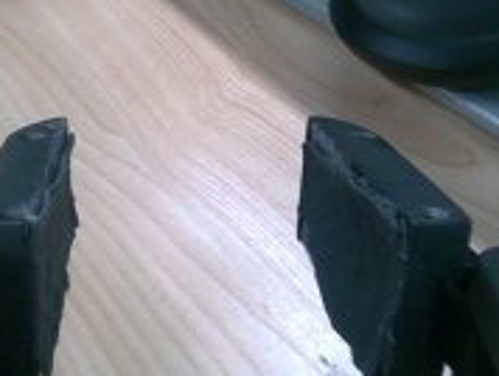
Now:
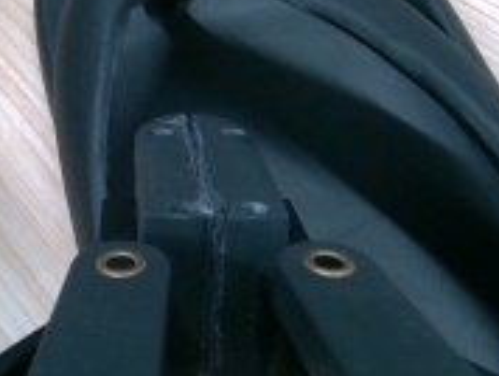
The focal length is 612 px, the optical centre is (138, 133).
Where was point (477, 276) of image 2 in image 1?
out of view
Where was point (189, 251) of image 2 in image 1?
moved
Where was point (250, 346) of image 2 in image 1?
on the gripper
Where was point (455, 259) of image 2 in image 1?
out of view
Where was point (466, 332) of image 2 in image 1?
out of view
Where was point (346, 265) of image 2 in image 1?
on the gripper
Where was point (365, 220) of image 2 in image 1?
out of view
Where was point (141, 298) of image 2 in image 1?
on the gripper
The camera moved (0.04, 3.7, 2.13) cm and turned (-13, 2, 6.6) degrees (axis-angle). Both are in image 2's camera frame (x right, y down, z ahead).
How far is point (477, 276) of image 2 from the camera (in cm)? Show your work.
Match in image 1: out of view, so can't triangulate
Depth ≈ 12.5 cm
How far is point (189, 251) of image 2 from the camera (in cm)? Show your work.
Match in image 1: it moved, so can't triangulate
Depth ≈ 7.8 cm
